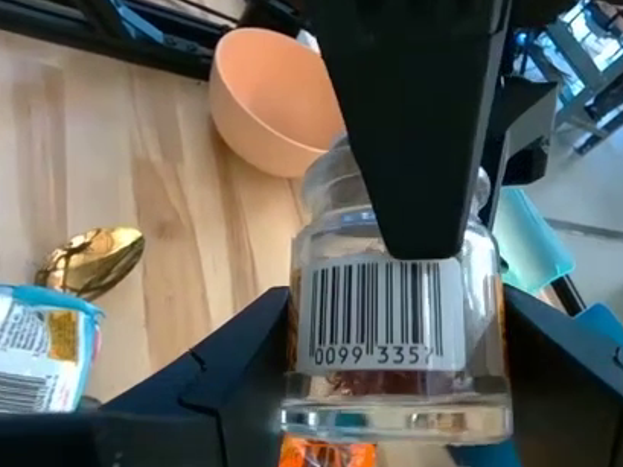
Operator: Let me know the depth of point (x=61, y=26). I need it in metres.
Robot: 0.416 m
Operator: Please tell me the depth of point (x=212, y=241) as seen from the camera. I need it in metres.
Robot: 0.385 m
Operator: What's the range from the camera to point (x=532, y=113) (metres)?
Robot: 0.138 m
